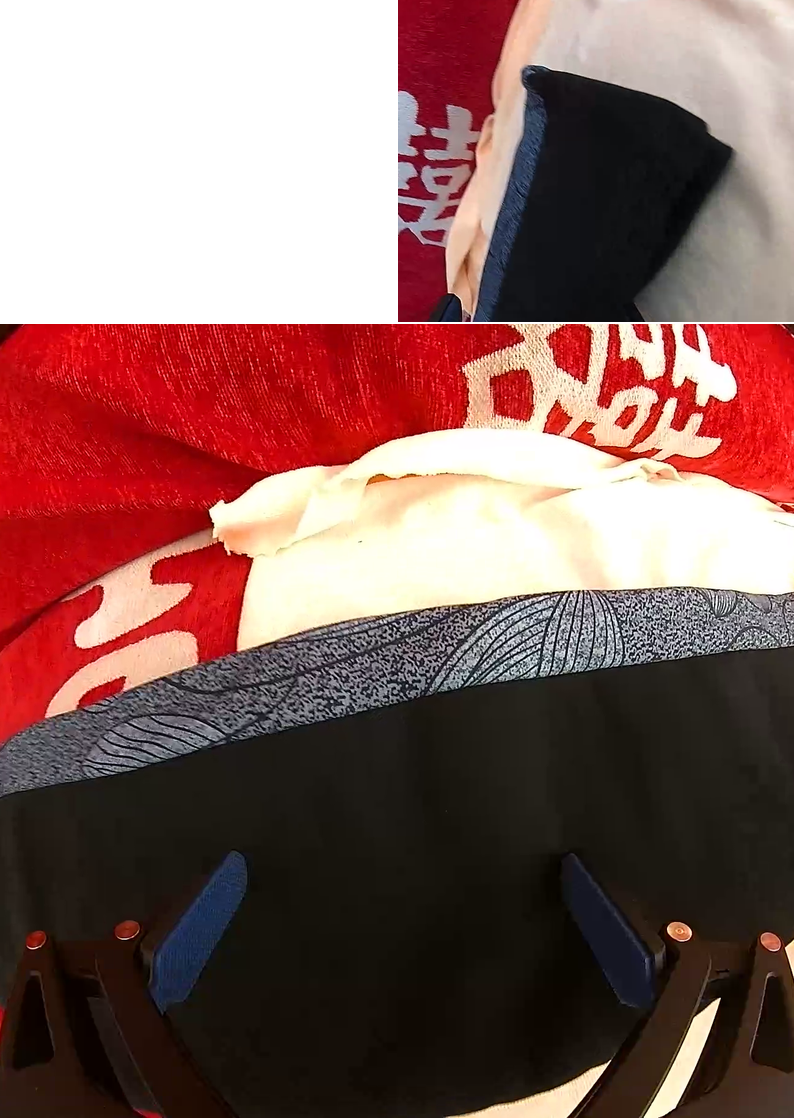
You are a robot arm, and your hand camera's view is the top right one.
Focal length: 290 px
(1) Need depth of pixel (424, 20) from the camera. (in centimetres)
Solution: Around 22.0 cm.
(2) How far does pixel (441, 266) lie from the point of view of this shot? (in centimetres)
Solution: Roughly 32.3 cm.
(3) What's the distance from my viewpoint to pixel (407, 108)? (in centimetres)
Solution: I'd estimate 24.0 cm.
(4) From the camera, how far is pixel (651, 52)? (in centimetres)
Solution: Depth: 15.1 cm.
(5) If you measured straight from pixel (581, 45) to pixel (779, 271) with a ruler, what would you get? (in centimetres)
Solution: About 18.2 cm apart.
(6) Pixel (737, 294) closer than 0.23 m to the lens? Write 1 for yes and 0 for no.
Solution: 1
